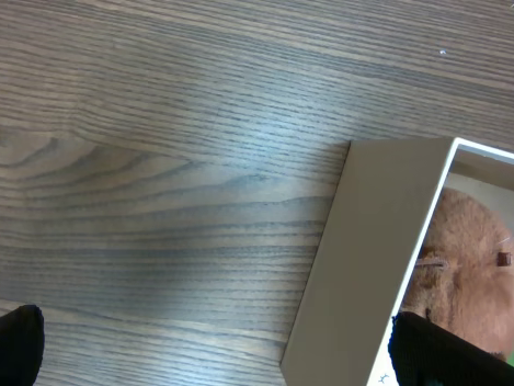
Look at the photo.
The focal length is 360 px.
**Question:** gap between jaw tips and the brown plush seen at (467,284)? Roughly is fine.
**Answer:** about 14 cm

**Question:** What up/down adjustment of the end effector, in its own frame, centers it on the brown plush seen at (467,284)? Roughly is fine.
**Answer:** 4 cm down

